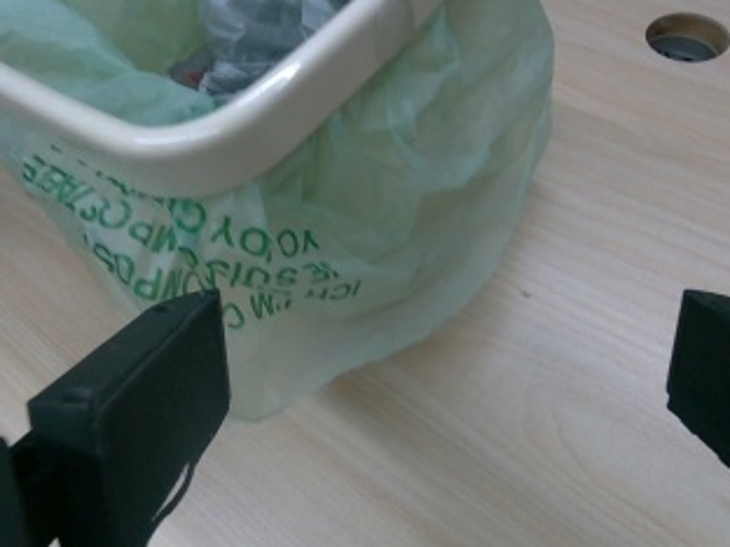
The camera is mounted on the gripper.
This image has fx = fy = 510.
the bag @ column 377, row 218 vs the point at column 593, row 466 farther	the point at column 593, row 466
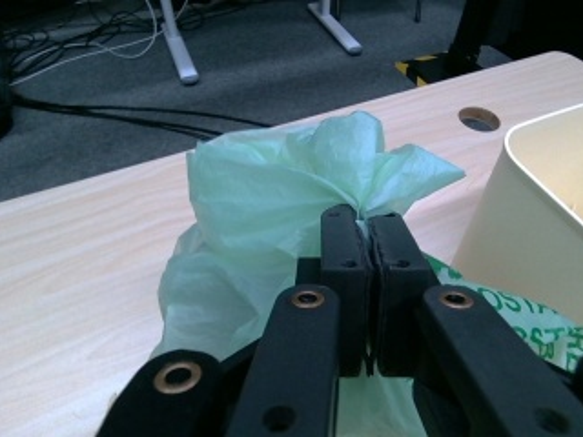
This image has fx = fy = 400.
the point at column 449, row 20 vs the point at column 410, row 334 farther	the point at column 449, row 20
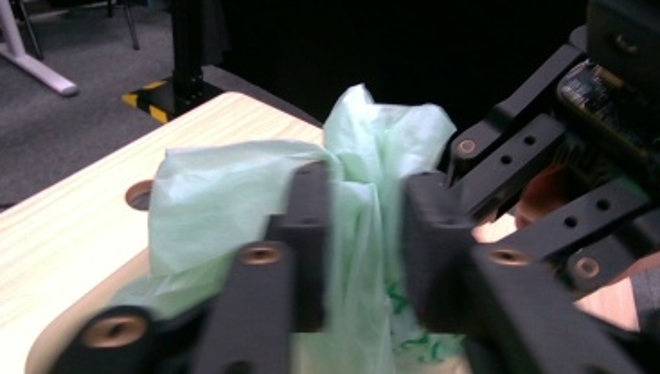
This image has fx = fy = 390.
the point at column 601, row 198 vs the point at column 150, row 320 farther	the point at column 601, row 198
